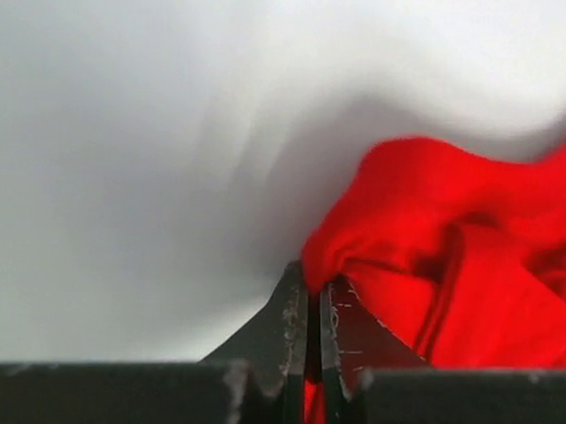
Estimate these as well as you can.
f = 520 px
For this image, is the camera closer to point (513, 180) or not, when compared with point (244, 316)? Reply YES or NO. NO
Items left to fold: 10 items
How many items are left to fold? There are 10 items left to fold.
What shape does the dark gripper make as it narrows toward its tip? It tapers to a point, roughly like a triangle.
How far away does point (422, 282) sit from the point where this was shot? I'd say 0.162 m.
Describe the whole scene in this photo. A dark gripper at the bottom of the view meets a crumpled piece of bright red fabric, which fills much of the right side. Behind them is a plain, pale surface with soft grey shadows.
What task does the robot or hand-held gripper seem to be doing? Gripping or handling fabric
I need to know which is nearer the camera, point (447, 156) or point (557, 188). The nearer one is point (447, 156).
